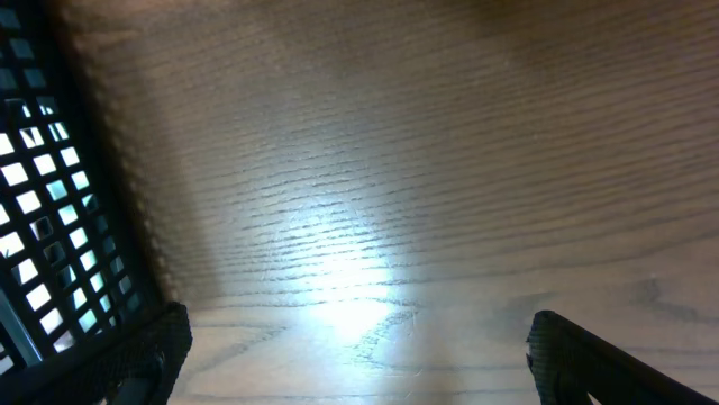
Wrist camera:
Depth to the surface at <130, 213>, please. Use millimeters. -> Around 211 mm.
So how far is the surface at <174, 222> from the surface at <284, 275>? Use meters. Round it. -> Somewhere around 0.07 m.
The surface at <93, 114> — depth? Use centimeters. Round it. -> About 19 cm.
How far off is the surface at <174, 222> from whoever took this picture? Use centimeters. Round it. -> 21 cm.
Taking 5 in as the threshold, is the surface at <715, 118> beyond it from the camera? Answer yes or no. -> Yes.
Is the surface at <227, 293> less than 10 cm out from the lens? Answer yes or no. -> No.
